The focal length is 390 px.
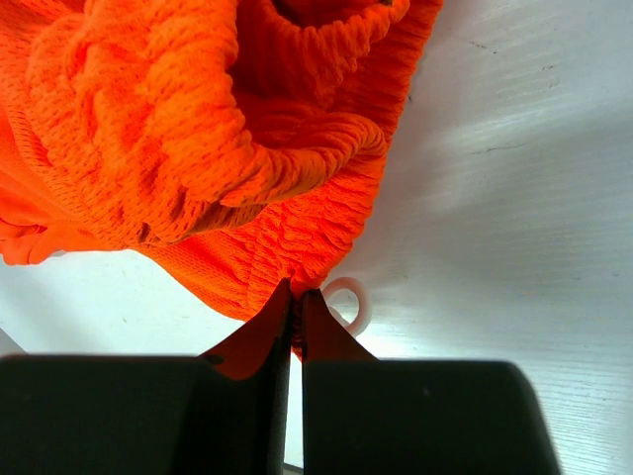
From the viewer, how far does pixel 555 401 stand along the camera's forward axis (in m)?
0.18

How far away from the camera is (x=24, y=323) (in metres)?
0.55

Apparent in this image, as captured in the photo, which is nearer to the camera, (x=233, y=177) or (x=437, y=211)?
(x=233, y=177)

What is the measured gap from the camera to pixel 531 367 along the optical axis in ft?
0.57

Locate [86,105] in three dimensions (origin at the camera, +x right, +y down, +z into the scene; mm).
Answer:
(-55, -33, 91)

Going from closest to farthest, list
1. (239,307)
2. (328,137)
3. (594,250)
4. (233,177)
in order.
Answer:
(233,177) → (328,137) → (594,250) → (239,307)

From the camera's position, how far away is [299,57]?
10.5cm

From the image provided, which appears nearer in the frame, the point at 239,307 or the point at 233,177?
the point at 233,177

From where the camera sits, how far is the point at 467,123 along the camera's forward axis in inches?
4.95

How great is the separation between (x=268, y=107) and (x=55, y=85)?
0.05m

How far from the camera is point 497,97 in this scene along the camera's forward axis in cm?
11.7

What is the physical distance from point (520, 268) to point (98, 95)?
14.9 centimetres

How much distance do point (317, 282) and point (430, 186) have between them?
55 mm

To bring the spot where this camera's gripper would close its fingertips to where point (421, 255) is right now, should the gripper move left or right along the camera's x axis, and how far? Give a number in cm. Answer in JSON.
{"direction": "right", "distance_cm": 5.1}

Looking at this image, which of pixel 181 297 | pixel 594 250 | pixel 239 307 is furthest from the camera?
pixel 181 297

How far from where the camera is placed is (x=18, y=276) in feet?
1.43

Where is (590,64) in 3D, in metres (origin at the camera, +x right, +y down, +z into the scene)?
(0.074, -0.048, 0.103)

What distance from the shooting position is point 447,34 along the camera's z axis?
0.373 feet

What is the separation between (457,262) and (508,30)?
0.09 meters

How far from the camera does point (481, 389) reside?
0.03m

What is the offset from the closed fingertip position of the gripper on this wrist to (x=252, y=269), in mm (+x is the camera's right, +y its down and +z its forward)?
(-20, -6, 13)

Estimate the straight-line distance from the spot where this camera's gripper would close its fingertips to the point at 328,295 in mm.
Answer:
51

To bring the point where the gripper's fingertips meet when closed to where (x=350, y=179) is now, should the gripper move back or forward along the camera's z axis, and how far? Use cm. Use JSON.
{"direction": "back", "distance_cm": 2.3}

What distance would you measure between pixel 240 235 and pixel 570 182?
0.12 meters

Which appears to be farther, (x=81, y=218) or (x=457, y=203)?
(x=457, y=203)

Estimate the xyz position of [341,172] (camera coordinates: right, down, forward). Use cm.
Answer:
(0.8, -2.3, 12.5)

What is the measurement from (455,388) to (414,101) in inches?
4.58
